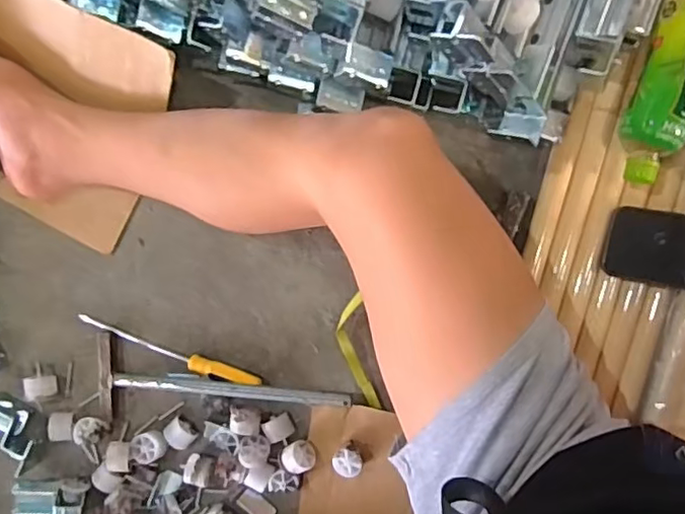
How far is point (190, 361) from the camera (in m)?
0.697
